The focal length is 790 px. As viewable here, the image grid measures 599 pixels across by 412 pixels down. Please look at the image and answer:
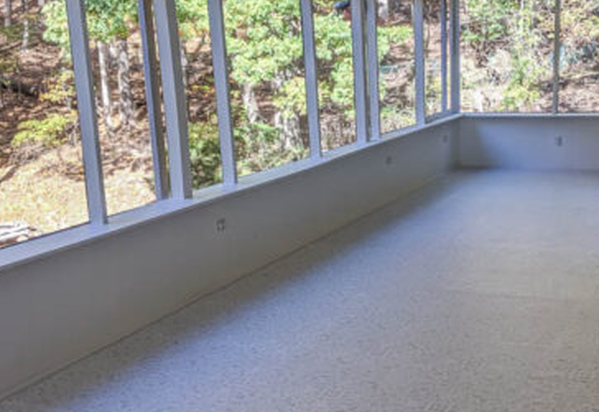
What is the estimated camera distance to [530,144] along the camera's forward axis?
1034 cm

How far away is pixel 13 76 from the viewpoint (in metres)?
4.38

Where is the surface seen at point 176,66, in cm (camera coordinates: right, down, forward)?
(-81, -92, 541)

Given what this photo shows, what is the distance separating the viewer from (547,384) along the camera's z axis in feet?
12.6

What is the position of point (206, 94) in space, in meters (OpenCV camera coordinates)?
(-0.67, -0.80, 5.87)

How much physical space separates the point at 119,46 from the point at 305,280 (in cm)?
208

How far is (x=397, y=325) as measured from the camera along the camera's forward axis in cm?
481

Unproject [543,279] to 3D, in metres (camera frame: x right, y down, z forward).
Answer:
(1.74, 0.52, 5.54)

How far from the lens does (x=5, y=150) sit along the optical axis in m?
4.35

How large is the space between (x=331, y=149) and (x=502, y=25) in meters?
3.90

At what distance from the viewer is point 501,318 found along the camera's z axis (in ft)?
15.8

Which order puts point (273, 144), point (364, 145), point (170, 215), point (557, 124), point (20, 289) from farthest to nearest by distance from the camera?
point (557, 124) > point (364, 145) > point (273, 144) > point (170, 215) > point (20, 289)

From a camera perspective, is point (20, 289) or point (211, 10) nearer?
point (20, 289)

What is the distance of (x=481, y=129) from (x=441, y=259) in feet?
15.8

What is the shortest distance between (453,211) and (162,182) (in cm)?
349

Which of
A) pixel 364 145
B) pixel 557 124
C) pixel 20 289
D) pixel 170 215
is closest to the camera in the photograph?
pixel 20 289

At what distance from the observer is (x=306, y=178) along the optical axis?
23.0ft

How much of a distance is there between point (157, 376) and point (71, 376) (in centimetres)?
47

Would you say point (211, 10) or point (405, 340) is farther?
point (211, 10)

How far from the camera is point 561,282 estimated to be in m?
5.45

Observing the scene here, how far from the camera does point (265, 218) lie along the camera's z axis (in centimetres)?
639

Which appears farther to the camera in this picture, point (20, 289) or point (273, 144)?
point (273, 144)

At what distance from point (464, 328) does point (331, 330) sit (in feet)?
2.64
